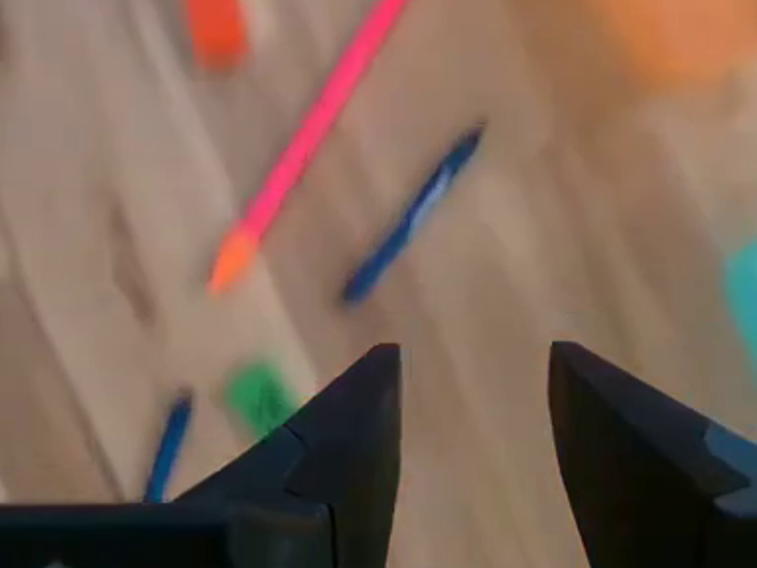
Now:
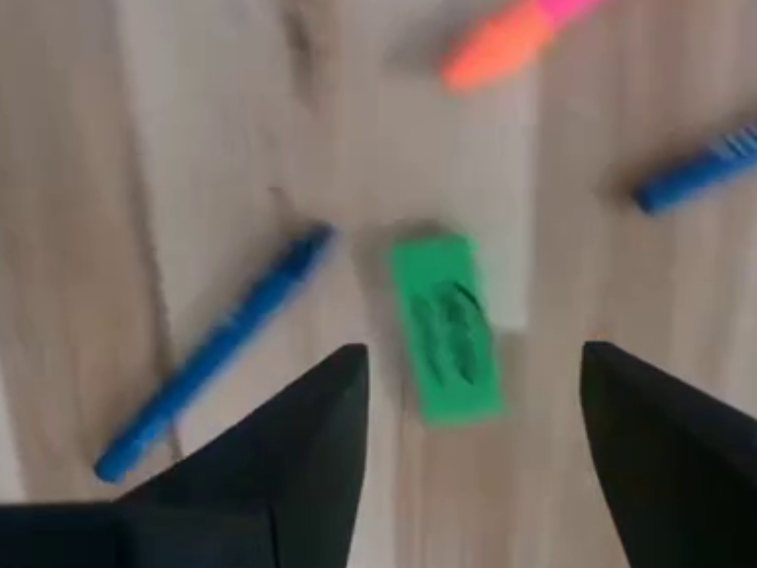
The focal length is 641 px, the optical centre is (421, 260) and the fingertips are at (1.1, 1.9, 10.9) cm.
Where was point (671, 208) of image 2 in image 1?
[368, 294]
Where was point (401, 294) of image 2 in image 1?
[243, 410]
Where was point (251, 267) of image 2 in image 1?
[155, 434]
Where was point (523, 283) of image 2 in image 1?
[311, 373]
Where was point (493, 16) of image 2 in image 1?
[223, 243]
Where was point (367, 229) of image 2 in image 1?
[211, 382]
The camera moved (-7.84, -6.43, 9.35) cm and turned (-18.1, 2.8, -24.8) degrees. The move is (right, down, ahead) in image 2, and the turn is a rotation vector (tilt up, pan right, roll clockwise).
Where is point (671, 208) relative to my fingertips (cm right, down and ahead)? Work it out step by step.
Match in image 1: (368, 294)
Lens distortion: small
Corrected for the turn = (368, 294) rotated by (18.1, -2.8, 24.8) degrees = (369, 60)
Shift in x = 369 - 671 = -302 px
Pixels from centre = 369 - 421 = -52 px
Depth = (focal length · move right - pixels from centre · move ahead) / shift = (641 · (-7.84) - (-52) · 9.35) / (-302) = (-5025.44 - (-486.2)) / (-302) = -4539.24 / (-302) = 15.0 cm
Right of the camera = (x - centre x) · depth / focal length = (671 - 421) · 15.0 / 641 = 5.9 cm
Down from the camera = (y - centre y) · depth / focal length = (208 - 260) · 15.0 / 641 = -1.2 cm
Offset = (right, down, depth) - fingertips = (5.9, -1.2, 15.0) - (1.1, 1.9, 10.9) = (4.8, -3.1, 4.1) cm
Between the fingers? no
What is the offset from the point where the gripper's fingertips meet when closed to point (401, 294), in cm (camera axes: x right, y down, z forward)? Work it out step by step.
Match in image 1: (243, 410)
Lens distortion: small
Corrected for the turn = (243, 410) rotated by (18.1, -2.8, 24.8) degrees = (207, 116)
Shift in x = 207 - 401 = -194 px
Pixels from centre = 207 - 421 = -214 px
Depth = (focal length · move right - pixels from centre · move ahead) / shift = (641 · (-7.84) - (-214) · 9.35) / (-194) = (-5025.44 - (-2000.9)) / (-194) = -3024.54 / (-194) = 15.6 cm
Right of the camera = (x - centre x) · depth / focal length = (401 - 421) · 15.6 / 641 = -0.5 cm
Down from the camera = (y - centre y) · depth / focal length = (294 - 260) · 15.6 / 641 = 0.8 cm
Offset = (right, down, depth) - fingertips = (-0.5, 0.8, 15.6) - (1.1, 1.9, 10.9) = (-1.6, -1.1, 4.7) cm
Between the fingers? no
